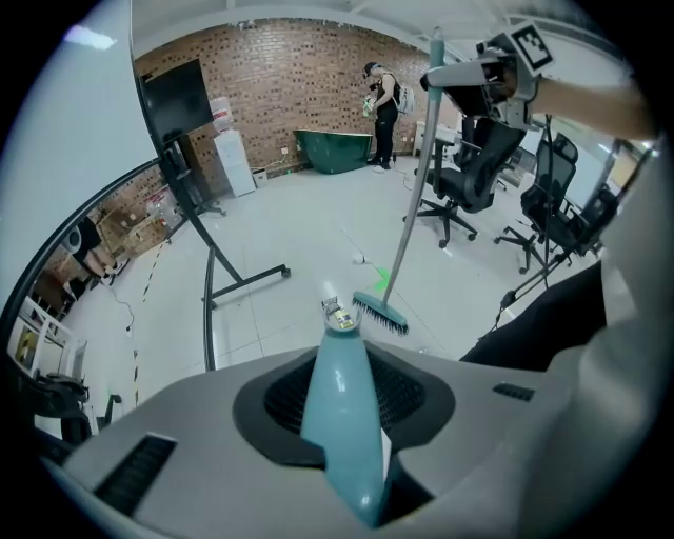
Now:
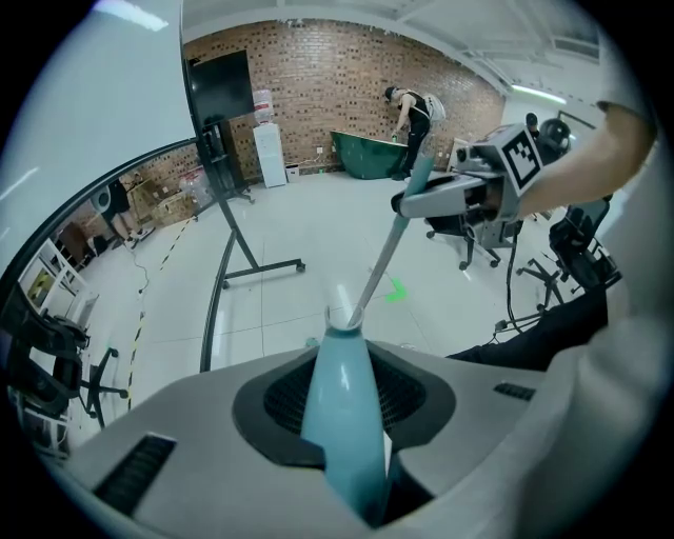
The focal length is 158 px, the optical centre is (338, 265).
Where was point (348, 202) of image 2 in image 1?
[321, 199]
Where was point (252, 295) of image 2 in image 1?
[242, 310]
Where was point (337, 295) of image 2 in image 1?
[325, 293]
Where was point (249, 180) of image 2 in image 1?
[216, 192]
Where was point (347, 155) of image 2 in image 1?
[312, 152]
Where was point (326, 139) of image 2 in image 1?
[290, 139]
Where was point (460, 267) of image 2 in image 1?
[440, 246]
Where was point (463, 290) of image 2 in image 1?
[447, 267]
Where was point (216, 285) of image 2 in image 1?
[206, 307]
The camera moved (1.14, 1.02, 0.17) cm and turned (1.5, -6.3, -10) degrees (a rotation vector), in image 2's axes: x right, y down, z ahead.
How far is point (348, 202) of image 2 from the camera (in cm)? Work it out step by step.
Match in image 1: (321, 199)
Lens distortion: small
Without the rotation = (321, 199) rotated by (-1.5, 6.3, 10) degrees = (350, 203)
Disparity in x = 350 - 348 = 2 px, too small to triangulate
Depth ≈ 163.0 cm
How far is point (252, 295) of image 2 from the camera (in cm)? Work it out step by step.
Match in image 1: (242, 310)
Lens distortion: too large to triangulate
Depth ≈ 88.1 cm
